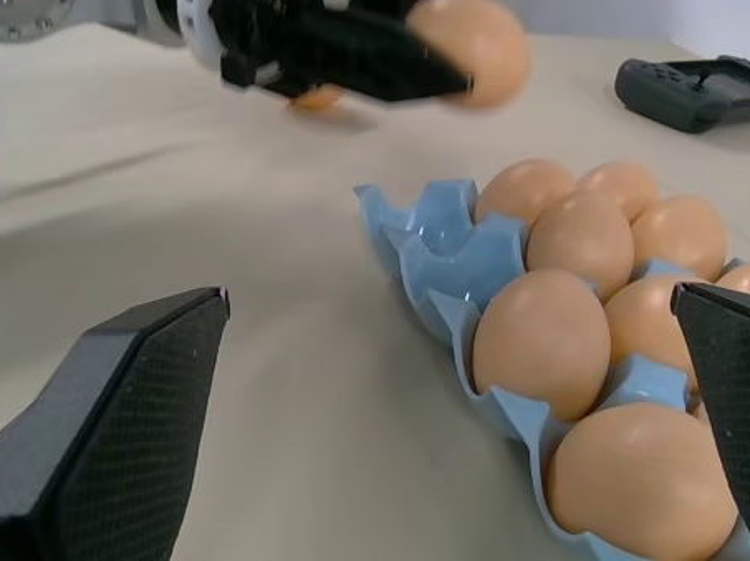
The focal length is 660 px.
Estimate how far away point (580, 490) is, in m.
0.165
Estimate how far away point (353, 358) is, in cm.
23.5
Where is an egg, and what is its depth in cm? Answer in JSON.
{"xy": [542, 335], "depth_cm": 19.7}
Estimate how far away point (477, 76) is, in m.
0.234
